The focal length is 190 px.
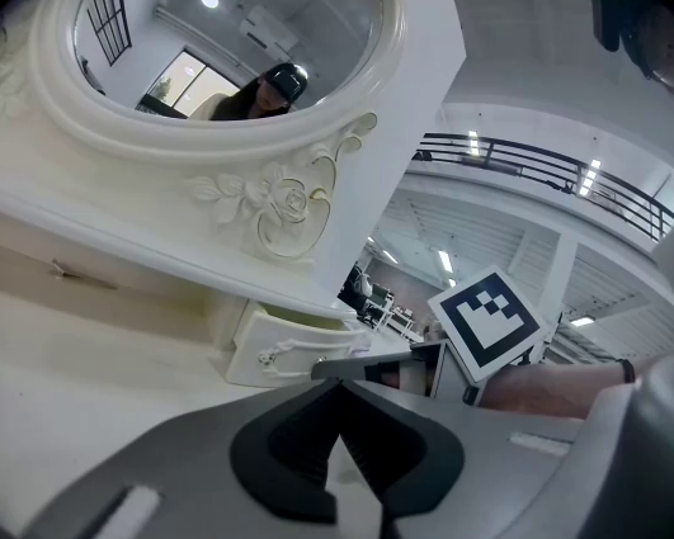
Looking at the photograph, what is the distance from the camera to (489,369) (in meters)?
0.082

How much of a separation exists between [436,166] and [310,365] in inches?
121.91

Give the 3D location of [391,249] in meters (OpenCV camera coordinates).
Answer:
(1.377, -0.527, 4.741)

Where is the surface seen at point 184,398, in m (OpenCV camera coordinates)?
(-0.119, 0.097, 0.104)

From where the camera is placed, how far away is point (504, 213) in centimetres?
181.0

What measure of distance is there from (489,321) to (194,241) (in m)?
0.308

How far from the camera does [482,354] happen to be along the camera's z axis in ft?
0.293

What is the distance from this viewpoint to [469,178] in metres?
2.096

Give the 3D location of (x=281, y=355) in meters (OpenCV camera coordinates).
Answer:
(-0.053, 0.080, 0.164)

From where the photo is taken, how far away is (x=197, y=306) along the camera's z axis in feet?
0.758

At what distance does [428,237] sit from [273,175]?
4.268 metres

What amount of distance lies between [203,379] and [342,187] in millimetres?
370

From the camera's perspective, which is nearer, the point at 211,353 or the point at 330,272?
the point at 211,353

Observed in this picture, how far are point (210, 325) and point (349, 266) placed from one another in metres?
0.361

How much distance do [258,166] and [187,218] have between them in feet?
0.370

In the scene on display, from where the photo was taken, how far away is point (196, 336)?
0.178 meters

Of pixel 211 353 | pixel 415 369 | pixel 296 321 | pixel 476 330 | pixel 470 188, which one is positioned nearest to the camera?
pixel 476 330

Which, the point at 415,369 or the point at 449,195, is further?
the point at 449,195

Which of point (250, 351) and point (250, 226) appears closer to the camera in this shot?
point (250, 351)

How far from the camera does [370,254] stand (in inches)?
196.88

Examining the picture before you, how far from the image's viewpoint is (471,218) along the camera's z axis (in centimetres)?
264.9

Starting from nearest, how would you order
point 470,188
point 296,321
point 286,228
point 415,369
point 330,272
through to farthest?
point 415,369, point 296,321, point 286,228, point 330,272, point 470,188

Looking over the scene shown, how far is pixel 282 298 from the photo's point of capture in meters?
0.175
